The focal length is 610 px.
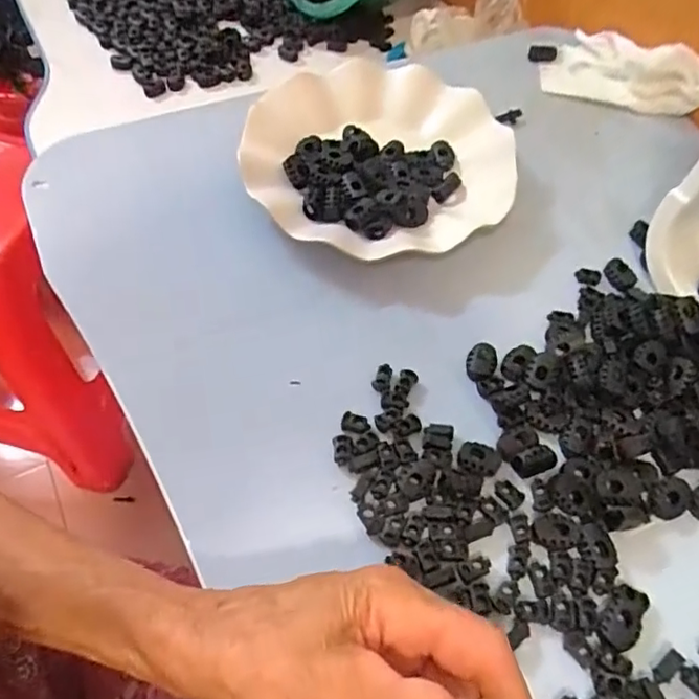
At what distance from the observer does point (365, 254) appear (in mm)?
368

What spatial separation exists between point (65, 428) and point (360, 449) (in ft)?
2.509

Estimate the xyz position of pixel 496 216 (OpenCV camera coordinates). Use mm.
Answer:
(92, -83, 380)

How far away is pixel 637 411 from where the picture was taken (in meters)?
0.327

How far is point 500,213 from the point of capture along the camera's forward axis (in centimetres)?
38.0

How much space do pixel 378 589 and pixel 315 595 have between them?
0.023 metres

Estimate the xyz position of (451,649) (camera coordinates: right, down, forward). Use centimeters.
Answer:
(3.7, 10.8, 22.0)

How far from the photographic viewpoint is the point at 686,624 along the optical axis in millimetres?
279

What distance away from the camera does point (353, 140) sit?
0.419 metres

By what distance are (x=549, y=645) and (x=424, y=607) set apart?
85mm

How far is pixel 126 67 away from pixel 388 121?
0.358 m

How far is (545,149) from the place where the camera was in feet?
1.526

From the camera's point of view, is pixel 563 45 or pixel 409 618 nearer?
pixel 409 618

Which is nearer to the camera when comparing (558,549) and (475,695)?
(475,695)

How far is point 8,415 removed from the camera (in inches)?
36.28

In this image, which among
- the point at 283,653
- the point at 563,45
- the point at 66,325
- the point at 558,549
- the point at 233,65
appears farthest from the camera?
the point at 66,325

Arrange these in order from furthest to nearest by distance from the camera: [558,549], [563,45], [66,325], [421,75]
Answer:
[66,325], [563,45], [421,75], [558,549]

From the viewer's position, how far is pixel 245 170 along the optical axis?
39.9 cm

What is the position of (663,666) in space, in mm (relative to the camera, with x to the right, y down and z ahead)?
(136, 137, 264)

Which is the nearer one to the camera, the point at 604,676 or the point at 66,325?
the point at 604,676

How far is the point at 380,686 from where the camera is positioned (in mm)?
198

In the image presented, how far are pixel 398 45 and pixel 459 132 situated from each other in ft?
0.849

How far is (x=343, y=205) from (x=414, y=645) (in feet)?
0.849
